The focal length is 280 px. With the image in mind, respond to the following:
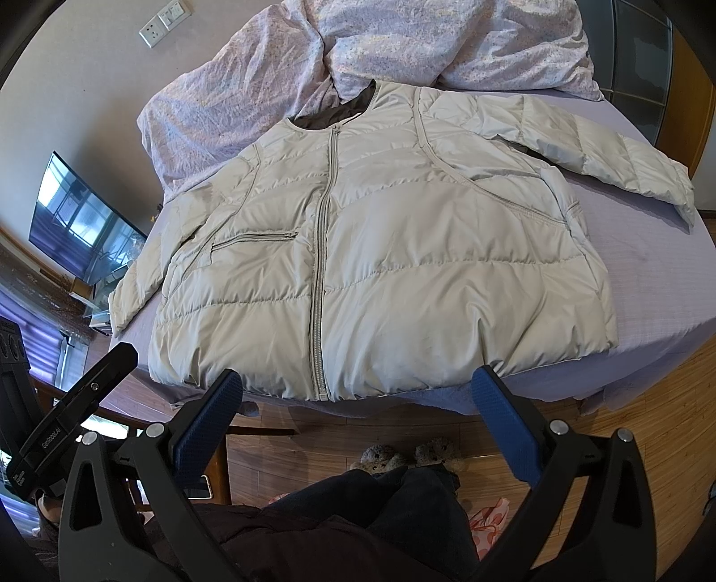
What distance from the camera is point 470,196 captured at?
0.25m

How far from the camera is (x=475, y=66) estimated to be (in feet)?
1.21

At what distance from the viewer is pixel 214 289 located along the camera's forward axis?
28.5 cm

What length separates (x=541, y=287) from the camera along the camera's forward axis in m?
0.20

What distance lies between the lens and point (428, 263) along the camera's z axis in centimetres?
23.0

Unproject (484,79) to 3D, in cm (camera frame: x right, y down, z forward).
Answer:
(24.5, -41.7, 38.1)

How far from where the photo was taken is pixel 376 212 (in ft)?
0.88

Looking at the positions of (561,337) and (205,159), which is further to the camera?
(205,159)

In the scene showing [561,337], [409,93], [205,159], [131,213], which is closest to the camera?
[561,337]

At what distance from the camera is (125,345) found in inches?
5.06

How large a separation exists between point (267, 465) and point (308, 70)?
1357 mm

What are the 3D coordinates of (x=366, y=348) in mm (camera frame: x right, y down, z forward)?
(6, 42, 211)

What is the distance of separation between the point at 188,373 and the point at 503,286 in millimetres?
313

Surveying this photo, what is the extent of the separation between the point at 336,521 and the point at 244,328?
0.809 ft

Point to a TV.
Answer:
[79, 224]

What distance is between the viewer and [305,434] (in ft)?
3.28

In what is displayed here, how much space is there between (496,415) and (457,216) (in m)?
0.20

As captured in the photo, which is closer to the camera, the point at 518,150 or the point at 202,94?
the point at 518,150
